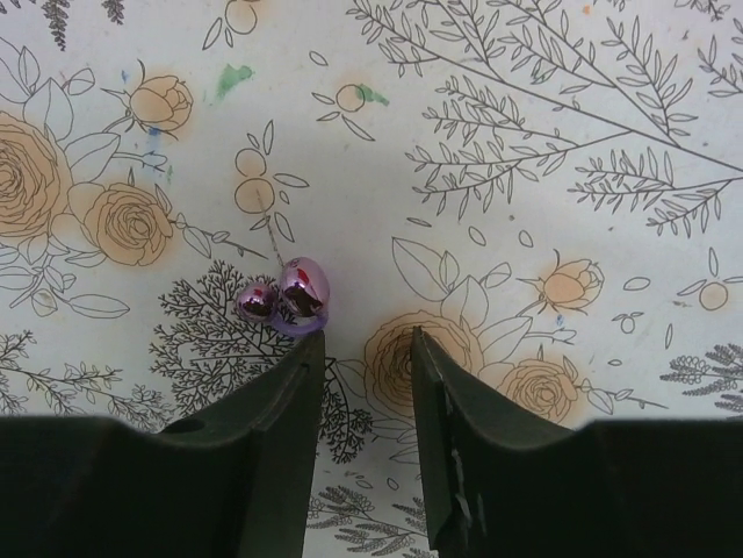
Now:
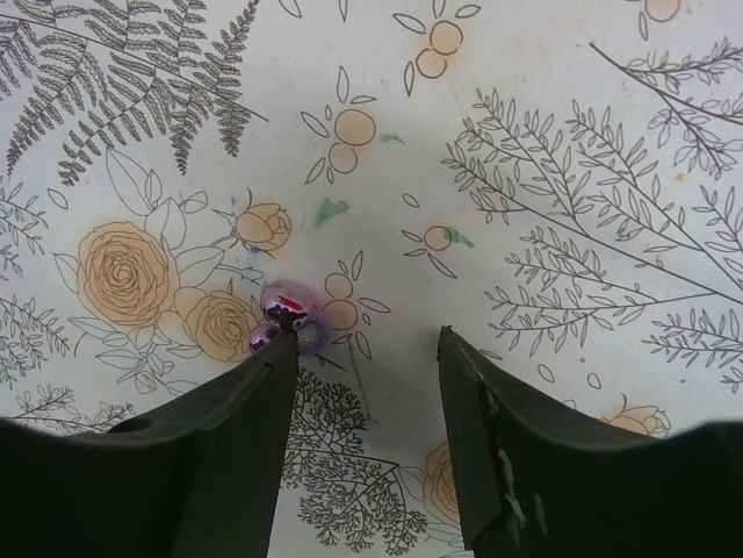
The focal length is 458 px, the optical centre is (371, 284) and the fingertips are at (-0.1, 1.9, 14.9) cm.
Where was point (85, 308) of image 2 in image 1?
out of view
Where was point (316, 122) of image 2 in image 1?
out of view
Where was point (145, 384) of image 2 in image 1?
[44, 304]
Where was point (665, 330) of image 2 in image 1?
[589, 176]
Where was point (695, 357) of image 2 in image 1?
[620, 202]
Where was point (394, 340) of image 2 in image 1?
[315, 217]
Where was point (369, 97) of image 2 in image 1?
out of view
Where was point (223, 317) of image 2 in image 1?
[126, 214]
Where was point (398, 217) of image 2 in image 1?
[307, 79]
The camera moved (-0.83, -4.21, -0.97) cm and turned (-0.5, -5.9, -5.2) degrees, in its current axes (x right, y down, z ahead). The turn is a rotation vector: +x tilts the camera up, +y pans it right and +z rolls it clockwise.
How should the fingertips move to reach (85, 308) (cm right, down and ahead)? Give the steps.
Same point in image 1: out of view, so can't triangulate
Estimated depth: about 17.0 cm
Right of the camera: about -10.8 cm
Down from the camera: about 0.9 cm
From the fingertips = (right, down, depth) - fingertips = (-10.8, 0.9, 17.0) - (-0.1, 1.9, 14.9) = (-10.7, -1.0, 2.1) cm
Is that point where the fingertips would close? no
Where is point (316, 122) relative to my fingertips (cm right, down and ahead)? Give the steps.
Same point in image 1: out of view, so can't triangulate
Estimated depth: about 14.3 cm
Right of the camera = (x - centre x) * depth / focal length = (316 - 371) * 14.3 / 458 = -1.7 cm
Down from the camera = (y - centre y) * depth / focal length = (122 - 284) * 14.3 / 458 = -5.1 cm
From the fingertips = (right, down, depth) - fingertips = (-1.7, -5.1, 14.3) - (-0.1, 1.9, 14.9) = (-1.6, -7.0, -0.6) cm
Is that point where the fingertips would close? no
